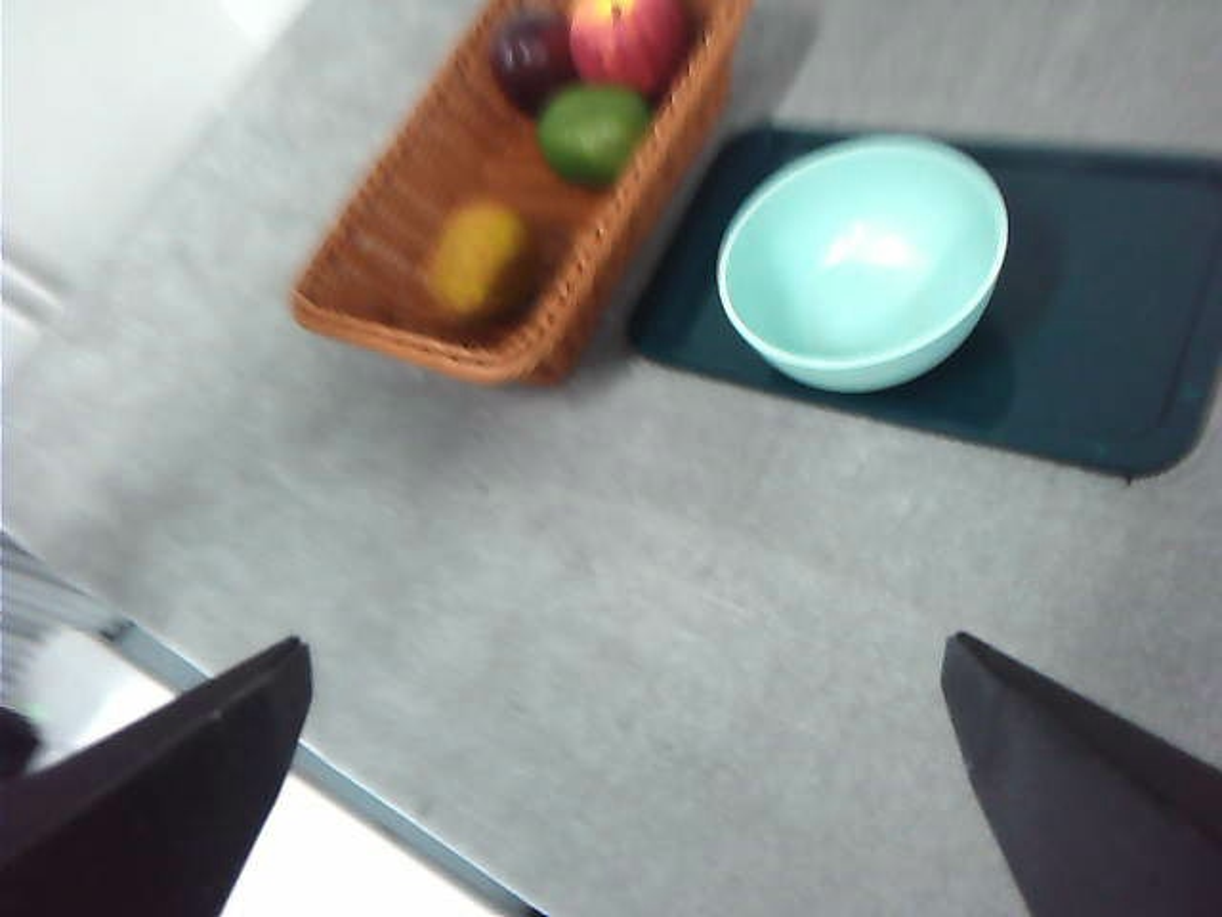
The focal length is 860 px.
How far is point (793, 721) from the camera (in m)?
0.35
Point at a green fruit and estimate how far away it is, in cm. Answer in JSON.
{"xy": [592, 128], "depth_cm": 47.3}
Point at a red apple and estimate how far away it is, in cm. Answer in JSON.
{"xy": [631, 42], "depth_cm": 47.6}
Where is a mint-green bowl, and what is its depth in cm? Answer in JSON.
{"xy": [860, 266], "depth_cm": 42.2}
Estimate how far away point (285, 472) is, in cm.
52.3
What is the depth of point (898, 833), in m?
0.32
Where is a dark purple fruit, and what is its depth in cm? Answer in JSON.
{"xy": [531, 58], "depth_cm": 51.1}
